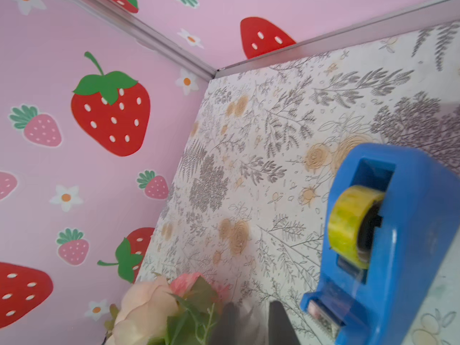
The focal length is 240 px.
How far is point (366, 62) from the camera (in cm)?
23.1
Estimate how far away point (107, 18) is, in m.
0.531
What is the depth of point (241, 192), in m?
0.346
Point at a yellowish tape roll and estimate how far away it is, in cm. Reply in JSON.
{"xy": [359, 199], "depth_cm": 13.3}
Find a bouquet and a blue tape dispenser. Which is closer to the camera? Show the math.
Bouquet: at (167, 317), depth ≈ 25.0 cm
Blue tape dispenser: at (397, 198), depth ≈ 12.5 cm
Depths: 12.5 < 25.0
Closer to the camera: blue tape dispenser
